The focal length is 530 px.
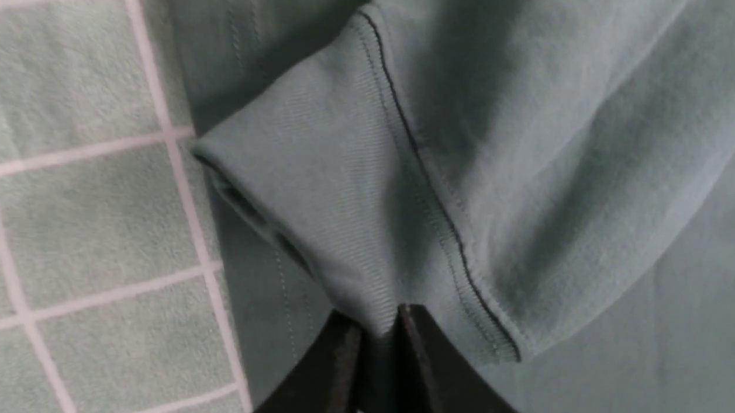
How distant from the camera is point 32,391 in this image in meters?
0.143

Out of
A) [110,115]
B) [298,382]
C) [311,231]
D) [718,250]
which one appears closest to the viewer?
[298,382]

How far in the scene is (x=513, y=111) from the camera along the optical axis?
0.495 ft

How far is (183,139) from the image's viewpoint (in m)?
0.145

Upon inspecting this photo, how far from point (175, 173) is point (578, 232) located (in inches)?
4.80

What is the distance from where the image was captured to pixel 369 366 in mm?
101

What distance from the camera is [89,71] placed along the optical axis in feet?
0.448

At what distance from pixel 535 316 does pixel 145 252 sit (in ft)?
0.385

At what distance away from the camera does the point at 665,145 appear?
0.561 ft

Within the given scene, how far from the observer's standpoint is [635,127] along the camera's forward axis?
17.0 cm

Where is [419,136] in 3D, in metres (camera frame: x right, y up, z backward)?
(0.015, 0.020, -0.151)

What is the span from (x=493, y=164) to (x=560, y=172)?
27mm

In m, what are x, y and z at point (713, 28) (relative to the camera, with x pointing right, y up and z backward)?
(0.116, 0.060, -0.177)

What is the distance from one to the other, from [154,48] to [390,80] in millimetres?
63

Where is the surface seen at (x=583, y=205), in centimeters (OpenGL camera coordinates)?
(6.8, 0.0, -16.7)

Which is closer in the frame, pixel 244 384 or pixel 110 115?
pixel 110 115

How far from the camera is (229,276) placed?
0.154m

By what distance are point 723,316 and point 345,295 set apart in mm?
180

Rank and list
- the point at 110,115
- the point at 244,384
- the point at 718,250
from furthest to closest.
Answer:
the point at 718,250
the point at 244,384
the point at 110,115

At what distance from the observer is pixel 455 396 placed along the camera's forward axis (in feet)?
0.256

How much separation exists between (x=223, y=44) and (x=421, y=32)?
0.181 feet

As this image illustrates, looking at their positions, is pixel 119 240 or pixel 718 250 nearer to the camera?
pixel 119 240

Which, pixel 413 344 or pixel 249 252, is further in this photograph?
pixel 249 252
